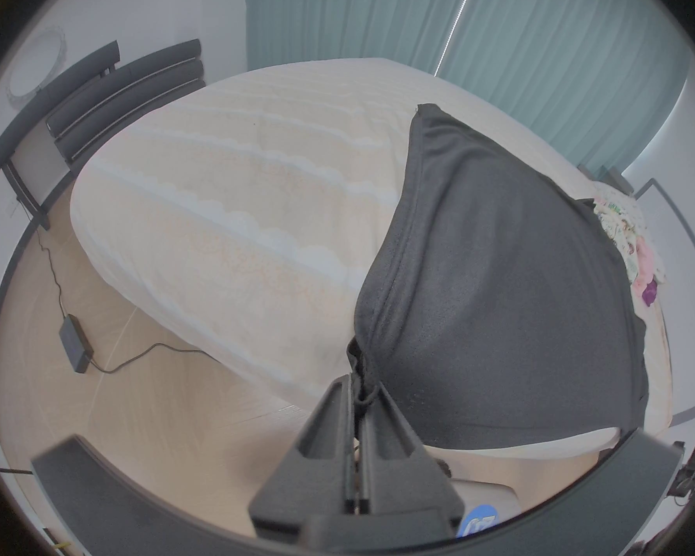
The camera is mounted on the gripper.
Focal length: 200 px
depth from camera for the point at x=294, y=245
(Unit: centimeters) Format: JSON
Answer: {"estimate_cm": 12.0}
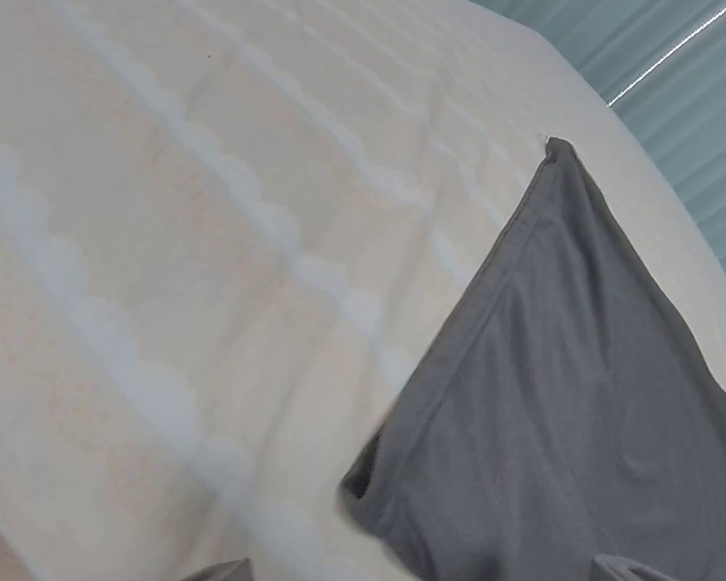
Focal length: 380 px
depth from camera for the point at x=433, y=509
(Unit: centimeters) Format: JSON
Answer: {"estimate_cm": 11.6}
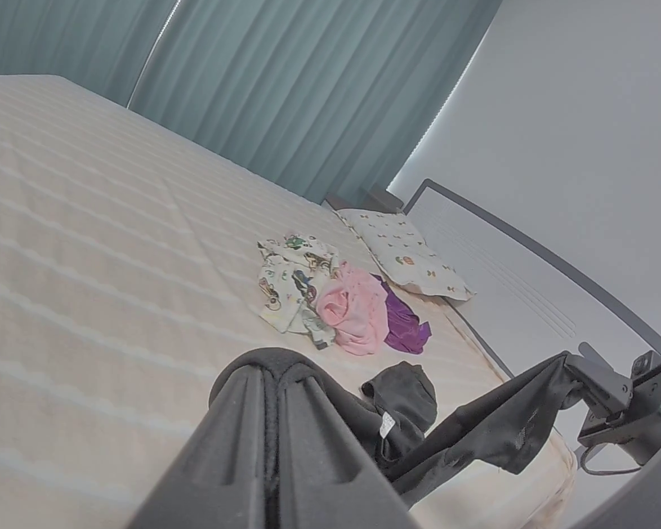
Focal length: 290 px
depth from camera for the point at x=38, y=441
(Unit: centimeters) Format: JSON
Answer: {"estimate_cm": 14.0}
